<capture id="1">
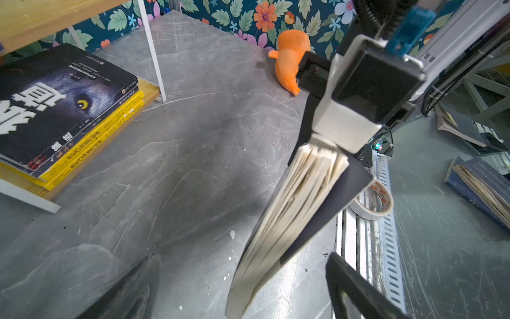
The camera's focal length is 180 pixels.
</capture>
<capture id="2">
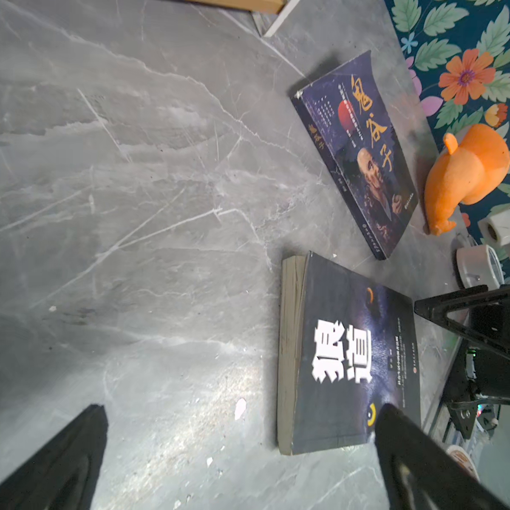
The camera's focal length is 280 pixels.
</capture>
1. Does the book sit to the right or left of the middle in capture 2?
Right
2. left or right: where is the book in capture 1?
Left
